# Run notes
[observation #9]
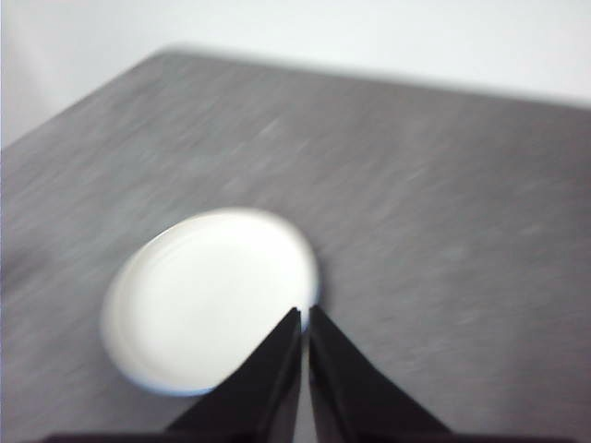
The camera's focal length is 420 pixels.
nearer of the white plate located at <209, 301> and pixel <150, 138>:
The white plate located at <209, 301>.
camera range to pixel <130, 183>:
61.7 cm.
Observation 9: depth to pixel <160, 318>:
43.3 cm.
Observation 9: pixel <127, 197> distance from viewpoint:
59.4 cm.
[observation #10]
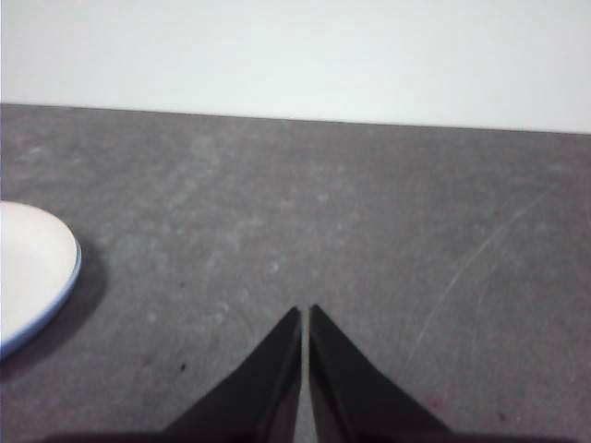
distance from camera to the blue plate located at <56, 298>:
28.3 cm.
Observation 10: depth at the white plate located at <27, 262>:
34.3 cm.
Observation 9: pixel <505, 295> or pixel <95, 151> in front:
Pixel <505, 295>.
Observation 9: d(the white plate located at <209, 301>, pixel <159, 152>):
32.5 cm.
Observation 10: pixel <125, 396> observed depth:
25.0 cm.
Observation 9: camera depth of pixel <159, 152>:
66.6 cm.
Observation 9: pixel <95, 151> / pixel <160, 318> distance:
38.9 cm.
